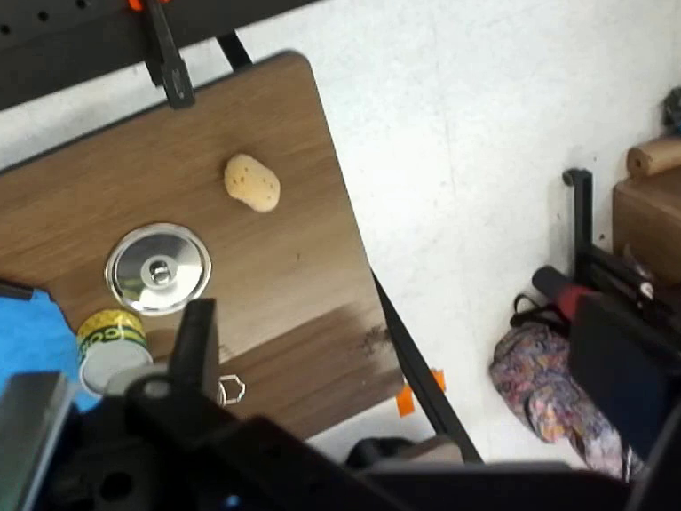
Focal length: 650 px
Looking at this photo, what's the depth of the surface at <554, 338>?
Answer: around 206 cm
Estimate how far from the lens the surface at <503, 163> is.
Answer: around 181 cm
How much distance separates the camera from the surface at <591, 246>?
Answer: around 199 cm
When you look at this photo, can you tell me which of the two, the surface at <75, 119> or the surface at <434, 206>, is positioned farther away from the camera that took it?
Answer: the surface at <434, 206>
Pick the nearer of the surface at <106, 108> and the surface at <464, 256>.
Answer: the surface at <106, 108>
